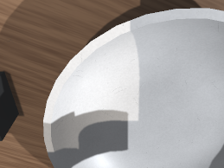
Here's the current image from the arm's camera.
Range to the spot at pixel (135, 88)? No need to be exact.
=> 12 cm
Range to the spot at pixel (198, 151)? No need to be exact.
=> 13 cm
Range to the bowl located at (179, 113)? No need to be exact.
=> 12 cm
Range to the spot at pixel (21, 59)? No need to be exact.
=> 12 cm
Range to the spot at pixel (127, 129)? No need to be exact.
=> 13 cm
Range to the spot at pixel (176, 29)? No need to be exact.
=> 10 cm
